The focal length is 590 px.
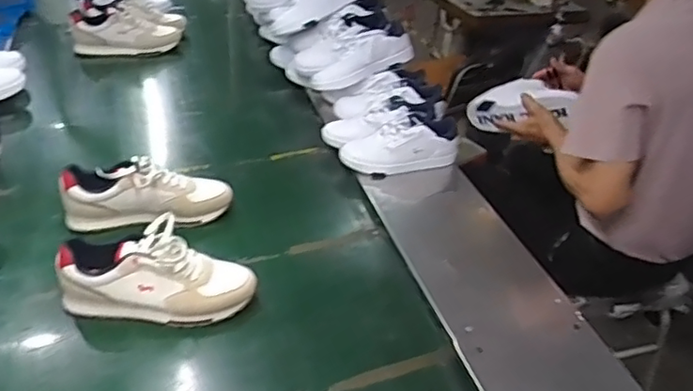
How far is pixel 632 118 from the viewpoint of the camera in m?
1.003

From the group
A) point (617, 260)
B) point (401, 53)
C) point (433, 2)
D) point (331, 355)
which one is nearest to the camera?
point (331, 355)

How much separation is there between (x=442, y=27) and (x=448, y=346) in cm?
187.1

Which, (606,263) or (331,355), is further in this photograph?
(606,263)

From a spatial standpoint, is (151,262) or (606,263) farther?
(606,263)

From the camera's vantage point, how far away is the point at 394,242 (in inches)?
44.39

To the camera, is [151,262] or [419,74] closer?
[151,262]

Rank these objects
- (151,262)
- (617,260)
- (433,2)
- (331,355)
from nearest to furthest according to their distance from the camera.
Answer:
(151,262), (331,355), (617,260), (433,2)

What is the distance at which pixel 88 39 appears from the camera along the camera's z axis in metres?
1.692

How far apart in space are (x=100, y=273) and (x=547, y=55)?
1112 millimetres

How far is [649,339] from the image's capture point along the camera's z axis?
155.8cm

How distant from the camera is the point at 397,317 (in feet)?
3.293

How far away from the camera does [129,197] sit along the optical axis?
106.4 centimetres

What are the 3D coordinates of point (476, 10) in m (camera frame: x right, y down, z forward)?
(0.461, -0.654, 2.075)

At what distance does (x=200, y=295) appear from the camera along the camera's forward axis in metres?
0.924

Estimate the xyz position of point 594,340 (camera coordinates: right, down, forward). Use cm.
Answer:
(41.3, 24.1, 97.3)

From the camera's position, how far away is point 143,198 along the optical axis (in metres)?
1.072

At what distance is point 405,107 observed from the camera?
133.2 cm

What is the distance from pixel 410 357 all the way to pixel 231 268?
1.090ft

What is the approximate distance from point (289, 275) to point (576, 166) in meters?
0.555

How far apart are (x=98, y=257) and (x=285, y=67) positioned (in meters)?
0.854

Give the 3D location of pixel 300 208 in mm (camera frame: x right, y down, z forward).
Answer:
(-113, 31, 1430)

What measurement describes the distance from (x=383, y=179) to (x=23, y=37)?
4.106ft
